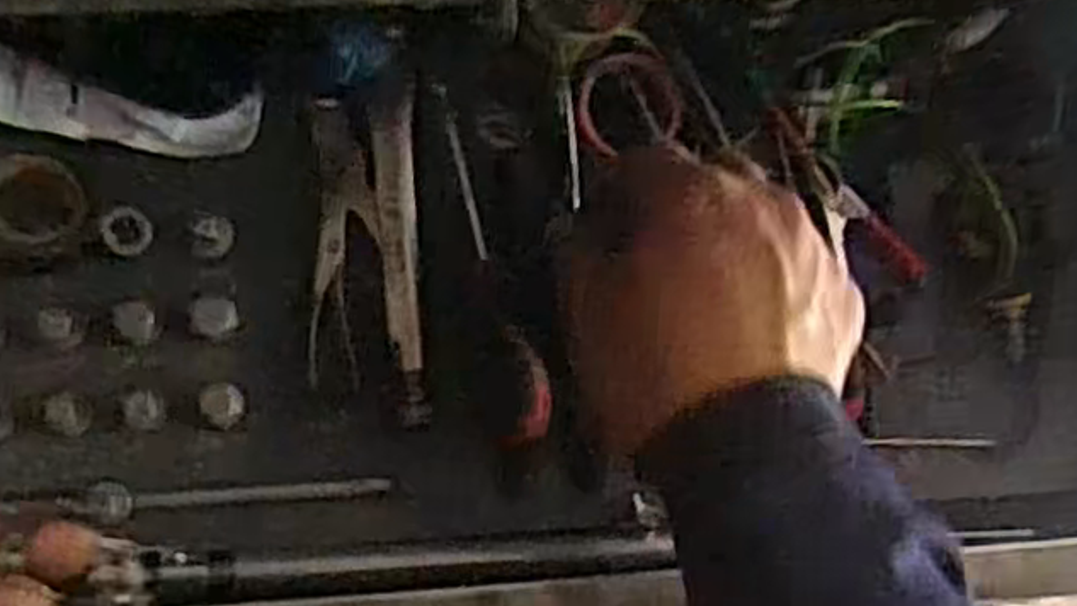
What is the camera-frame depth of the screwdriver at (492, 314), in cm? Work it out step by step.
Edges: (433, 80), (536, 477)
Real size across the line of sight ≈ 16.9 cm
Apparent size = √((536 - 433)² + (477 - 80)²) = 410 px
Focal length ≈ 1190 px
Depth = focal length × real size / apparent size = 1190 × 16.9 / 410 = 49.1 cm
